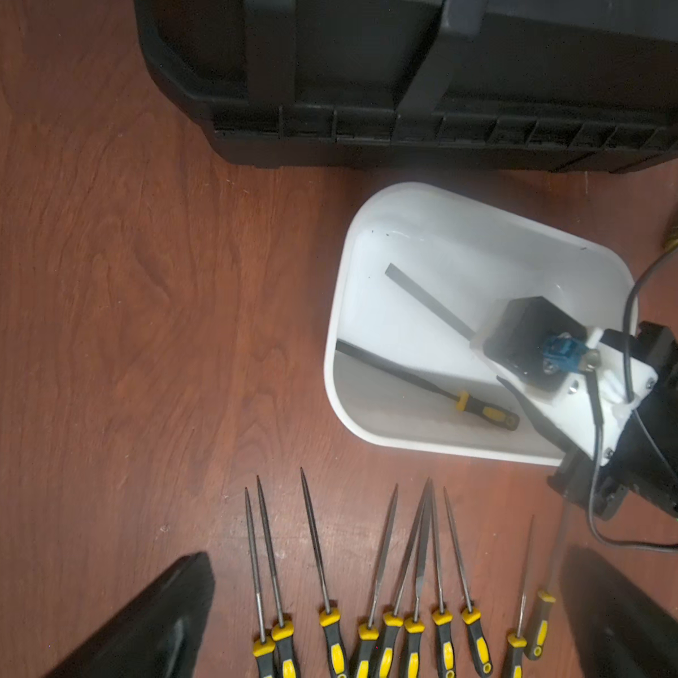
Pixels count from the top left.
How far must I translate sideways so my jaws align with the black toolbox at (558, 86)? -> 89 millimeters right, approximately.
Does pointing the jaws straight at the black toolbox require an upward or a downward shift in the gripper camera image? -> It has to go up to point at the black toolbox.
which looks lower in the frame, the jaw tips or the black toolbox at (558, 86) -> In the frame, the jaw tips appear lower than the black toolbox at (558, 86).
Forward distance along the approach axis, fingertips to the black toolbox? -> Around 175 millimeters forward.
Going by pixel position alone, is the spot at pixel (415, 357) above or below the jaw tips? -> The spot at pixel (415, 357) appears above the jaw tips in the photo.
